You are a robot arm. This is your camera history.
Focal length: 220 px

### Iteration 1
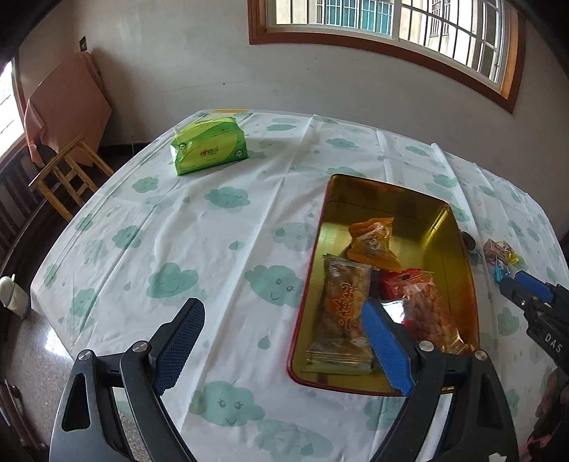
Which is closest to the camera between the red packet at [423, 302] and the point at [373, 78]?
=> The red packet at [423, 302]
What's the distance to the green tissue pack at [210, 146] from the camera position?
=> 33.8 cm
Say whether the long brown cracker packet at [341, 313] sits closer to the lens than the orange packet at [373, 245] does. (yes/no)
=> Yes

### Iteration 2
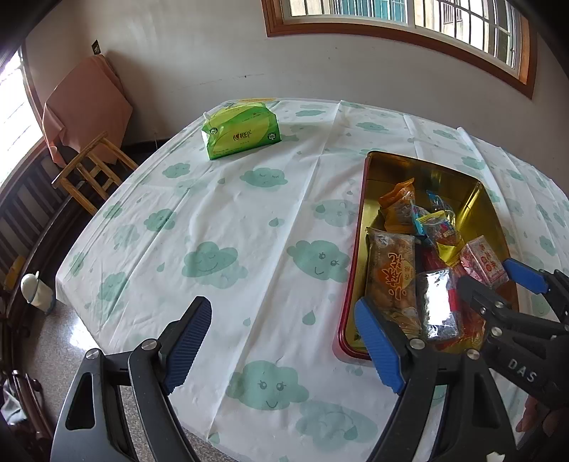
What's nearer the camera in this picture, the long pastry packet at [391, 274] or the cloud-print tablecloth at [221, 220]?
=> The long pastry packet
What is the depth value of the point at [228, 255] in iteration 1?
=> 25.0 cm
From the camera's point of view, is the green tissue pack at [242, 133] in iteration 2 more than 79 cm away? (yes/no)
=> No
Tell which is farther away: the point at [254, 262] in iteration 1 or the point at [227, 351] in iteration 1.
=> The point at [254, 262] in iteration 1
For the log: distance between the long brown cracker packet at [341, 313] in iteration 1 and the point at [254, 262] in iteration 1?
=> 11.5 cm
